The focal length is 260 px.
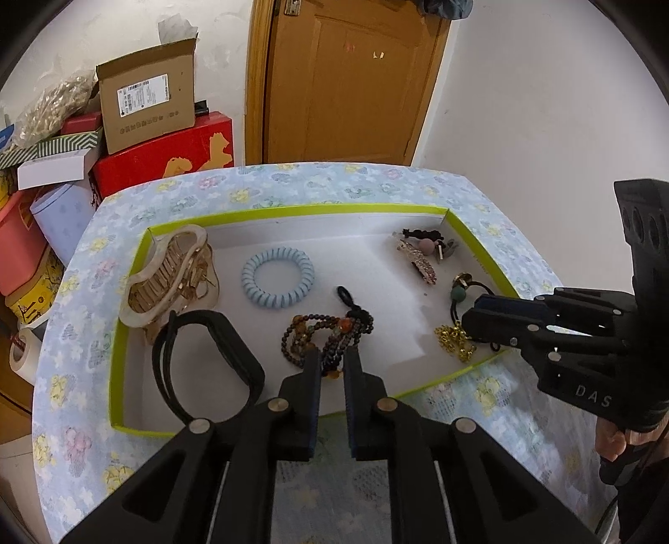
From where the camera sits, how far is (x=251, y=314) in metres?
0.163

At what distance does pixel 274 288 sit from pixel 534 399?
0.225 meters

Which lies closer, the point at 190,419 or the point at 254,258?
the point at 190,419

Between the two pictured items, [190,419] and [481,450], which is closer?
[481,450]

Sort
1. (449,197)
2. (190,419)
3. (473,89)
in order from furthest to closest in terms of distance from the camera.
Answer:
(473,89) → (449,197) → (190,419)

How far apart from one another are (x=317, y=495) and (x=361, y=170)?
356 mm

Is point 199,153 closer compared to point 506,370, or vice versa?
point 506,370

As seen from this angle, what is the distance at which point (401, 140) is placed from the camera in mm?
1108

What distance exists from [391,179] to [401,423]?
326 mm

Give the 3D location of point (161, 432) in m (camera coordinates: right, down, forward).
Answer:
(-0.091, 0.078, 0.100)

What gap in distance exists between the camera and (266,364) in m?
0.143

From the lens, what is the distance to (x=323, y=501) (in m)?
0.097

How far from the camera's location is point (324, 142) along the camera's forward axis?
2.929ft

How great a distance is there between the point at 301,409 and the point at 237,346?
6.3 centimetres

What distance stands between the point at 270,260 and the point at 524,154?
3.972 feet

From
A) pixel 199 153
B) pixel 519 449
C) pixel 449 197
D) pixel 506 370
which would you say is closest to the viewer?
pixel 519 449

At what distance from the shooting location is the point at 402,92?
2.880 ft

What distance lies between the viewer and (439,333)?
17.2 centimetres

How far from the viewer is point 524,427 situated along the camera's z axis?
129mm

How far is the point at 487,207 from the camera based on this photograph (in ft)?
1.096

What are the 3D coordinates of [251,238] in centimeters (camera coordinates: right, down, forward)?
(-6.4, -3.9, 19.8)

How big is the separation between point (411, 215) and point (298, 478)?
22.5 centimetres

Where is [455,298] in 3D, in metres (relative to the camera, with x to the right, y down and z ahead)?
(0.100, 0.009, 0.189)
